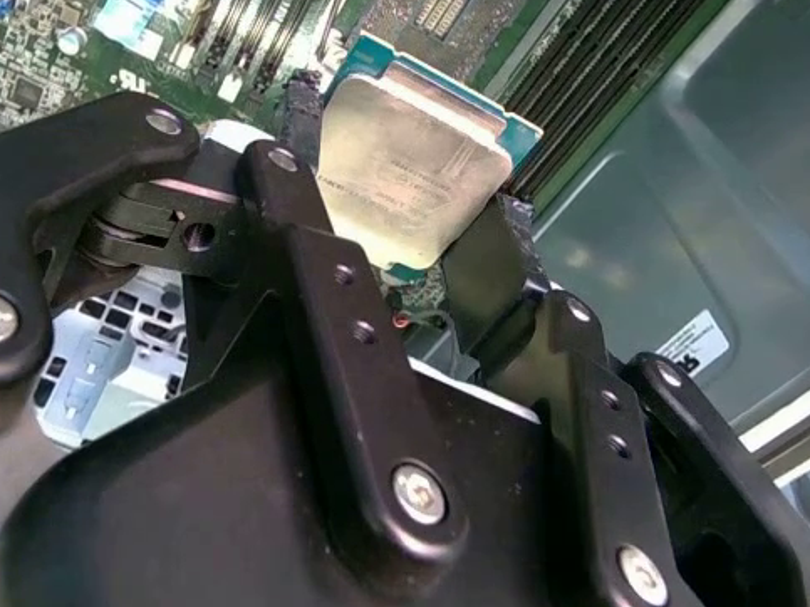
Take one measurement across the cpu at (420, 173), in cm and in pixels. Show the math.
Physical size ≈ 4.3 cm
Opposite edges: (322, 114), (480, 210)
Size in the image = √((480 − 322)² + (210 − 114)²) = 185 px
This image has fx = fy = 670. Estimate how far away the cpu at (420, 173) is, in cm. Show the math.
Distance from the camera = focal length × physical size / size in the image = 670 × 4.3 / 185 = 15.6 cm
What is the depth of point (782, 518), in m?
0.088
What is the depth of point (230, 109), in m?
0.278
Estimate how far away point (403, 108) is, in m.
0.145
